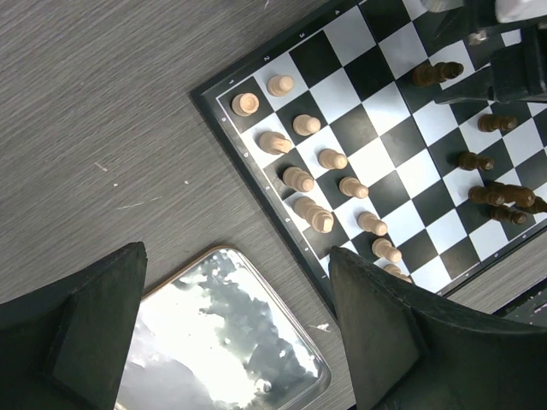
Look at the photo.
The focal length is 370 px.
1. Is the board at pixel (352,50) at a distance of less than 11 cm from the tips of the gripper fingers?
no
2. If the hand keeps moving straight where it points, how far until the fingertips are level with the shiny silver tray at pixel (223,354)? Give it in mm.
Looks like 31 mm.
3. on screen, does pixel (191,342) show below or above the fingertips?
In the photo, pixel (191,342) is below the fingertips.
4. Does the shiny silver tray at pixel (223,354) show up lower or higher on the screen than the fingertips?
In the photo, the shiny silver tray at pixel (223,354) appears lower than the fingertips.
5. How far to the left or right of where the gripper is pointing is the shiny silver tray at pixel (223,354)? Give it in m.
Approximately 0.014 m to the left.
